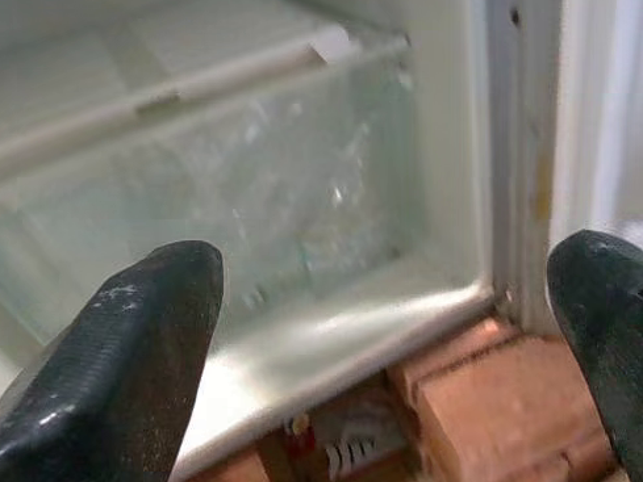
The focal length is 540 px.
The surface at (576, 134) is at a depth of 30.2 centimeters.
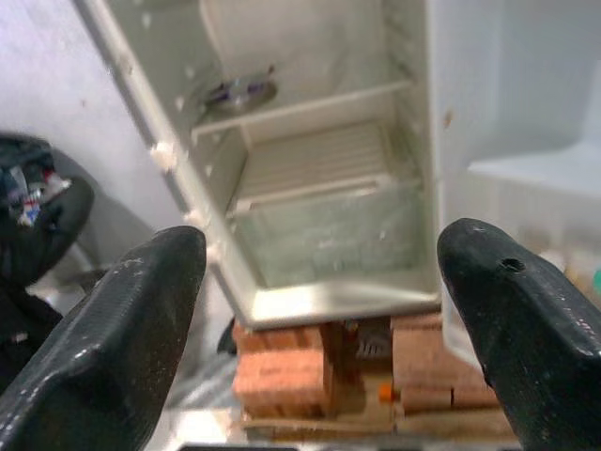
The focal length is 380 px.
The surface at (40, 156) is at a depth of 100.5 centimeters.
